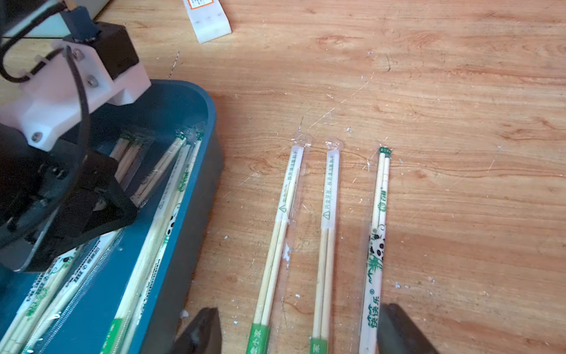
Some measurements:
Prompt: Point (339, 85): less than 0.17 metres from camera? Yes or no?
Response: No.

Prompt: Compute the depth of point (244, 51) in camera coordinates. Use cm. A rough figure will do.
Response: 37 centimetres.

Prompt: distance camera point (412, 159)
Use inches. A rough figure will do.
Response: 10 inches.

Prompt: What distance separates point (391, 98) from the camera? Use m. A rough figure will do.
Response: 0.30 metres.

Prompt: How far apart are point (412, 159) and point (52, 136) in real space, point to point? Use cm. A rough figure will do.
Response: 27 centimetres.

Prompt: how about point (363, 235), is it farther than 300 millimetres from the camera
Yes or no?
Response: No.

